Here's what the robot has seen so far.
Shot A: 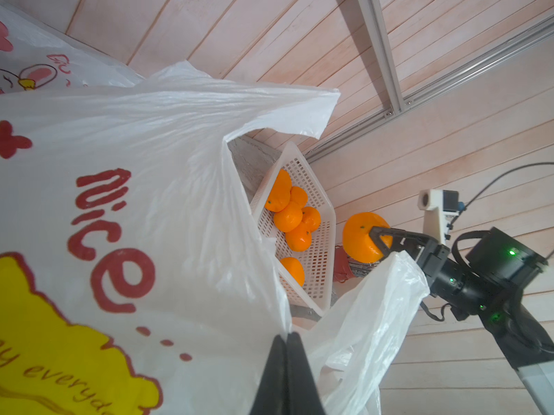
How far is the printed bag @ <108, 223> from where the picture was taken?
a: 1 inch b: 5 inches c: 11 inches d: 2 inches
b
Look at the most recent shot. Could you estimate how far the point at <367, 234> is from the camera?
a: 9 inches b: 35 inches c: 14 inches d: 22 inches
c
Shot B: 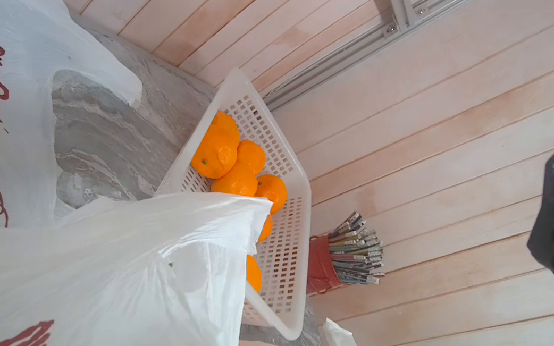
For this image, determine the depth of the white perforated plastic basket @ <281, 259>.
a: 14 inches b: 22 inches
b
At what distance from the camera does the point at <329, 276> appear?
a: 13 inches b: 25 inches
b
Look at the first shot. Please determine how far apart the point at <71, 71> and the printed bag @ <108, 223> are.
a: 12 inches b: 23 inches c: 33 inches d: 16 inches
a
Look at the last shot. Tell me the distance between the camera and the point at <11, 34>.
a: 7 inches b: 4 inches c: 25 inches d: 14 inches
d
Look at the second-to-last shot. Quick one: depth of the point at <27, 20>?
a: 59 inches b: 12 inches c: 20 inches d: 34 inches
b
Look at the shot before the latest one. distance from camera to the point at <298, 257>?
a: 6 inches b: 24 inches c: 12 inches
b
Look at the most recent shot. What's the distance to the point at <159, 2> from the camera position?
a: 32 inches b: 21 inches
b
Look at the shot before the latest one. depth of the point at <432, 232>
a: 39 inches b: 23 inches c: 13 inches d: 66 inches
c
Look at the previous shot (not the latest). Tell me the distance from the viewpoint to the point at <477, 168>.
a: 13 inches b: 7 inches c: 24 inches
c
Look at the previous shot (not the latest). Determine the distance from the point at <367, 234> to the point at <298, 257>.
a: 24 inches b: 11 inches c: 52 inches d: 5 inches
b
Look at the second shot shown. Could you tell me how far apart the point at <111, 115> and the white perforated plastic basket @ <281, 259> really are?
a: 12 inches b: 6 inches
a
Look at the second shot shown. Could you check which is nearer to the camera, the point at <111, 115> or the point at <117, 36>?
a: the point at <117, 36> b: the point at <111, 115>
b
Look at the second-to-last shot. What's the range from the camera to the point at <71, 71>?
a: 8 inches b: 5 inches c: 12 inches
c
